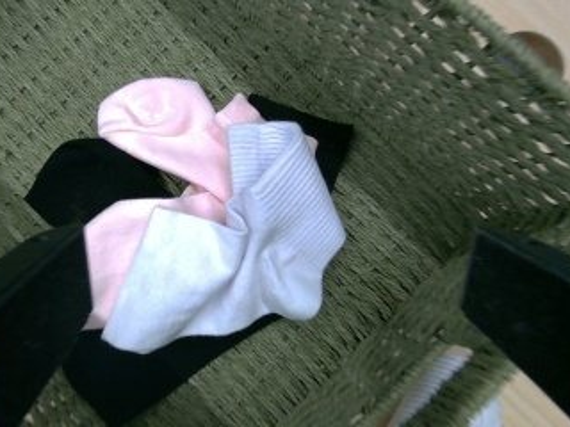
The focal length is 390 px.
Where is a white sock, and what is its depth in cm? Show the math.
Pixel: (246, 258)
Edges: (204, 334), (293, 124)
Span in the image = sqrt((293 - 204)^2 + (334 - 124)^2) = 228 px
Actual span ≈ 13.3 cm
Depth = focal length * actual span / span in the image = 390 * 13.3 / 228 = 22.8 cm
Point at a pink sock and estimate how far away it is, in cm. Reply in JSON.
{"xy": [161, 121], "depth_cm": 25.6}
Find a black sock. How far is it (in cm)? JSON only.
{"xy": [84, 178], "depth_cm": 25.1}
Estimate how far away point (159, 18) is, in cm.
27.6
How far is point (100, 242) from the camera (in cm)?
22.1
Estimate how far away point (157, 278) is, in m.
0.21
